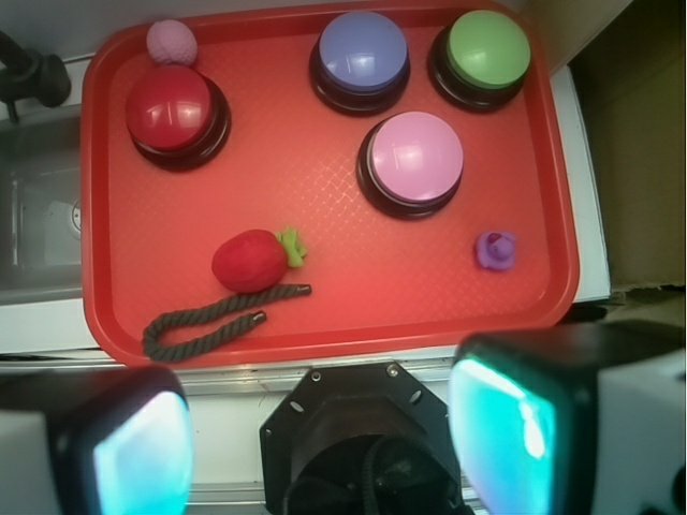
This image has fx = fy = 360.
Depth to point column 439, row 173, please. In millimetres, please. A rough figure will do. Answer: 267 mm
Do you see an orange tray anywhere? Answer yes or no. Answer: yes
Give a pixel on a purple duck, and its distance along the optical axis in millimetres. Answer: column 496, row 250, 279 mm
